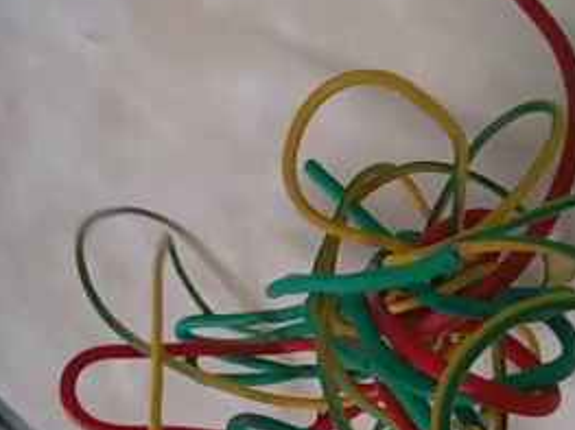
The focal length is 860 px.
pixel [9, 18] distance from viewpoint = 31 cm
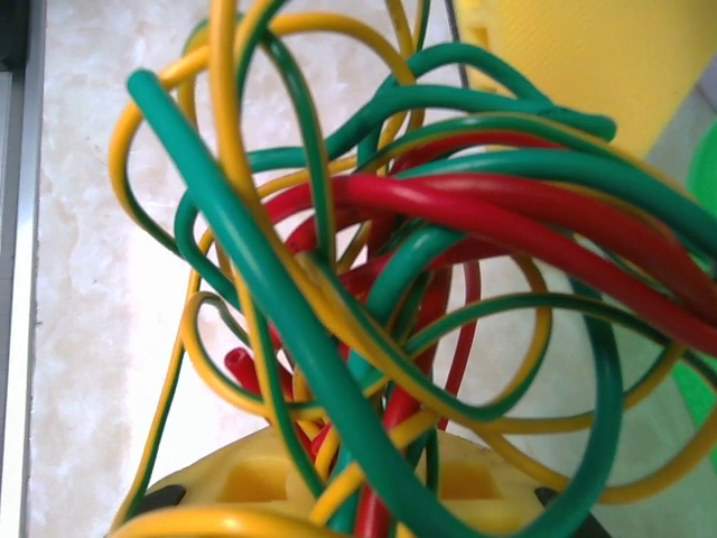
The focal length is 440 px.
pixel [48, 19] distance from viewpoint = 28 cm
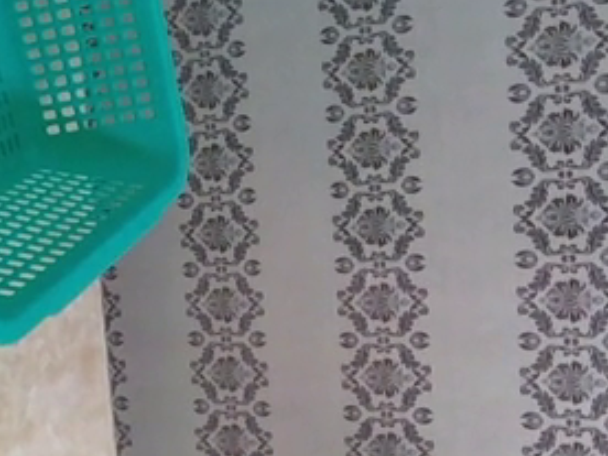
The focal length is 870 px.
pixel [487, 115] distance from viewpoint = 66 cm
